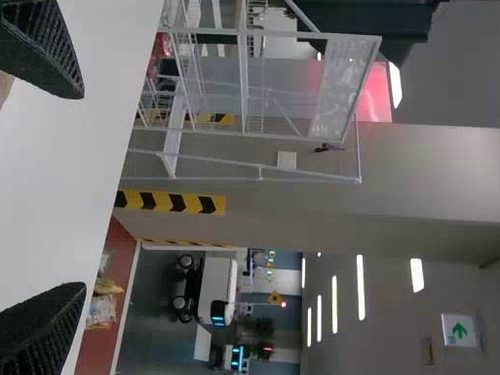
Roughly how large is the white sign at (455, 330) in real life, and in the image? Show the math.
Real span ≈ 23.3 cm
Edge pixels: (442, 330), (475, 330)
Span in the image = 475 − 442 = 33 px
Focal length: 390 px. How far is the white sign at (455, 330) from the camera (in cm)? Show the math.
Depth = focal length × real span / span in the image = 390 × 23.3 / 33 = 275.4 cm
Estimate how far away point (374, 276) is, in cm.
571.8
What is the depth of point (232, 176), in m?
2.45
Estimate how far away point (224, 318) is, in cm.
445.5
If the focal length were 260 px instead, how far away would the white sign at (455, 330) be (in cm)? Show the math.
Depth = focal length × real span / span in the image = 260 × 23.3 / 33 = 183.6 cm
